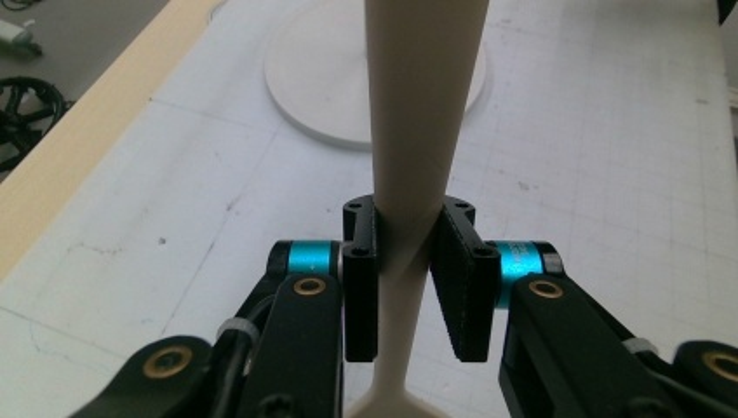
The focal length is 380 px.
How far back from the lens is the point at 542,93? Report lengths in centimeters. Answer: 34.8 centimeters
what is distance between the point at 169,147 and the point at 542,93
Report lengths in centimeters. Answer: 33.6 centimeters
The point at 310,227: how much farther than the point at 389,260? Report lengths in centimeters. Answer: 17.6 centimeters
